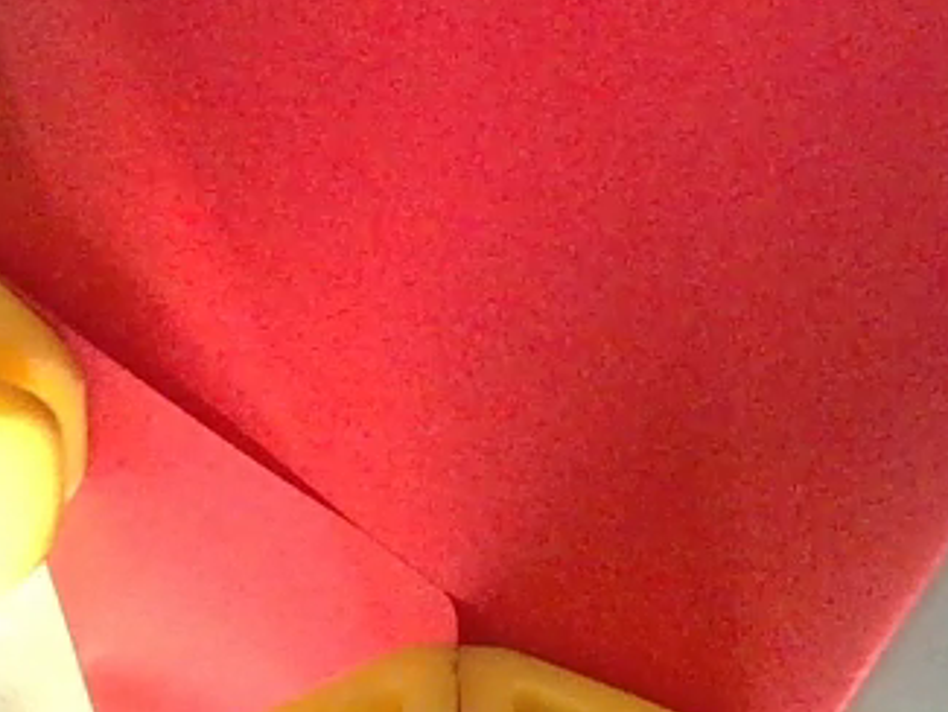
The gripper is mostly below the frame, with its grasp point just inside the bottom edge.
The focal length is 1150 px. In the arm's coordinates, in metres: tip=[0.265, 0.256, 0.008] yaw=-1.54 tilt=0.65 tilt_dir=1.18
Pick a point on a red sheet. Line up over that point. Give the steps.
Red sheet: pixel (602, 45)
Spot straight below the gripper: (466, 701)
Offset right in the picture ≈ 0.012 m
Offset up in the picture ≈ 0.053 m
Picture right, in the arm's axes = (cos(yaw), sin(yaw)) = (cos(-1.54), sin(-1.54)) = (0.031, -1.000)
Picture up, in the arm's axes = (-sin(yaw), cos(yaw)) = (1.000, 0.031)
Move = offset right × picture right + offset up × picture up = 0.012 × (0.031, -1.000) + 0.053 × (1.000, 0.031) = (0.053, -0.010) m
New position = tip + move = (0.265, 0.256) + (0.053, -0.010) = (0.318, 0.246) m
Distance to move = √(0.053² + (-0.010)²) = 0.054 m
Lined up already (within 0.02 m)? 0.054 ≥ 0.02, so no
